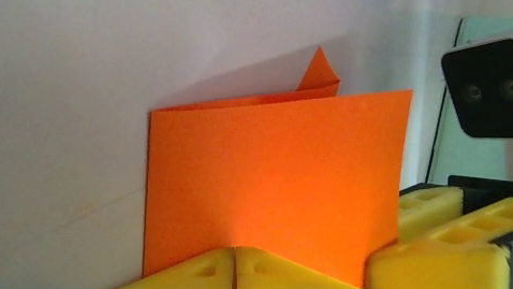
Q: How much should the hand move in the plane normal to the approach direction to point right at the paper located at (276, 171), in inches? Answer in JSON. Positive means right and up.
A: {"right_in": 0.4, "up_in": 0.7}
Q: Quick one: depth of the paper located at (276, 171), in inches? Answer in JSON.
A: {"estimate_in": 3.9}
